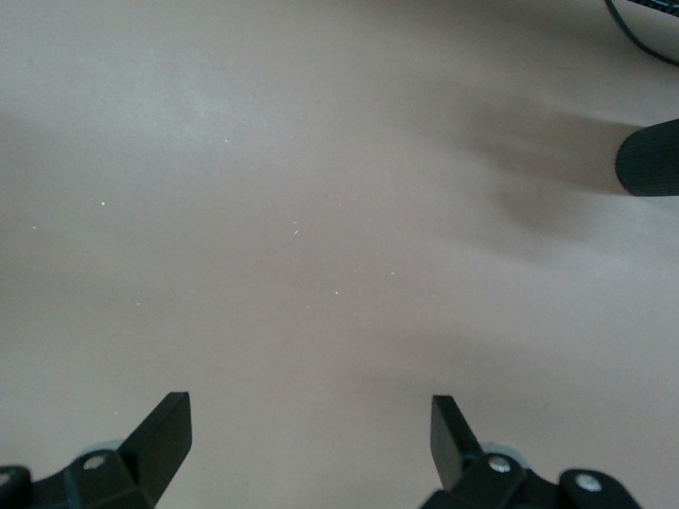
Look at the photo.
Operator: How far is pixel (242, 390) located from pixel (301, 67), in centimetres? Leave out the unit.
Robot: 46.2
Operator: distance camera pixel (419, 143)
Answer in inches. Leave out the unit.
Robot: 22.1
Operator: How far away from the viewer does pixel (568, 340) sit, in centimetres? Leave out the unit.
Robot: 60.2
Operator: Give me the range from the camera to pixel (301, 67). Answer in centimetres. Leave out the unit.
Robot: 54.6
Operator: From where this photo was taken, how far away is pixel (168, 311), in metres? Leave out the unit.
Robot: 0.583
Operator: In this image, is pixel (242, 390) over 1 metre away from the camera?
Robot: No.
